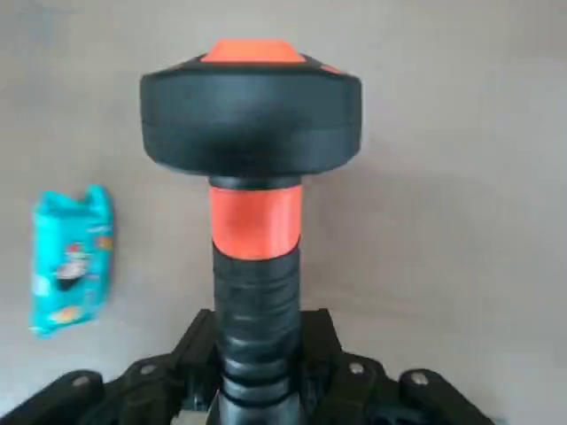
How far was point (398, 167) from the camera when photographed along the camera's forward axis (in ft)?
0.956

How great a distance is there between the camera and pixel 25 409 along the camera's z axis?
0.080 m

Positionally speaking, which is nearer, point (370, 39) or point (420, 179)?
point (370, 39)

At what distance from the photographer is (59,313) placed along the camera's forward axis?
0.287m

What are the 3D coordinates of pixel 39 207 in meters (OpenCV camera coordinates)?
(-0.191, -0.007, 0.263)

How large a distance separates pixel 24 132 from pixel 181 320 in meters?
0.214

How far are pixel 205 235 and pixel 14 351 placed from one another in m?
0.238

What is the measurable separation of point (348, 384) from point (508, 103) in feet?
0.926

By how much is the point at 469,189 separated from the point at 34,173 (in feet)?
1.242

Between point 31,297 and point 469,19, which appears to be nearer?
point 469,19

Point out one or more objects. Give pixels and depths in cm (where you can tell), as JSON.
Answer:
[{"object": "chips", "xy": [72, 258], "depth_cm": 27.8}, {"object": "scanner", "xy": [252, 133]}]

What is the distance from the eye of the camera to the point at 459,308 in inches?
12.83

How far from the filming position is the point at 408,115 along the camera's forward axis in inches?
11.01

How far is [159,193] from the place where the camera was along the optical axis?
0.300 meters

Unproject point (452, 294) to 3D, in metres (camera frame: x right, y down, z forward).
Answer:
(0.157, 0.074, 0.322)

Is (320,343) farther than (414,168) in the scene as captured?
No

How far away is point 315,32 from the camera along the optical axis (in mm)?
265

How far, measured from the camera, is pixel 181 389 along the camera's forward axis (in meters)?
0.102
